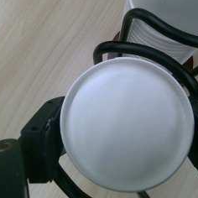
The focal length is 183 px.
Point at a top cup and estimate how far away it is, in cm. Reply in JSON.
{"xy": [127, 124], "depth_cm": 7.5}
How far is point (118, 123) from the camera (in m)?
0.075
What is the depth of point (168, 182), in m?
0.209
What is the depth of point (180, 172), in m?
0.211
